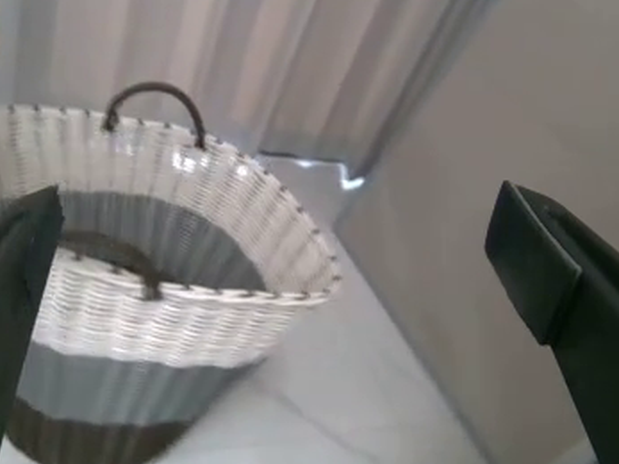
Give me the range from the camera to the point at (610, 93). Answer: About 110.1 cm.
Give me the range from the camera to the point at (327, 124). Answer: About 177.7 cm.
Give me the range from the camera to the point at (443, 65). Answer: About 141.6 cm.
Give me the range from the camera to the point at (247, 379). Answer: About 111.1 cm.
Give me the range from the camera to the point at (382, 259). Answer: About 147.4 cm.
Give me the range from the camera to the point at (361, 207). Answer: About 156.3 cm.
